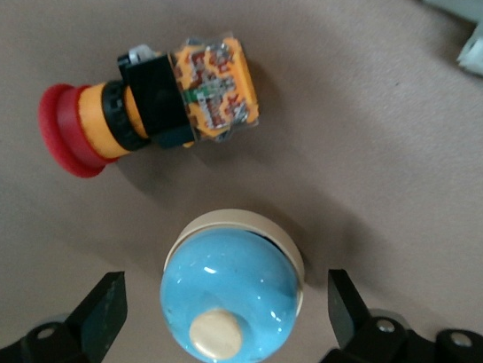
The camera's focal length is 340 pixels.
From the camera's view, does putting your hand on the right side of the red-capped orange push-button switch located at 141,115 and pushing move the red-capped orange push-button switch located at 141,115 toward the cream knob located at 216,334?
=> No
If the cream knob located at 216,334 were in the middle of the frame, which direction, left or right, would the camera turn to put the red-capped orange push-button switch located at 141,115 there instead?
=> Left
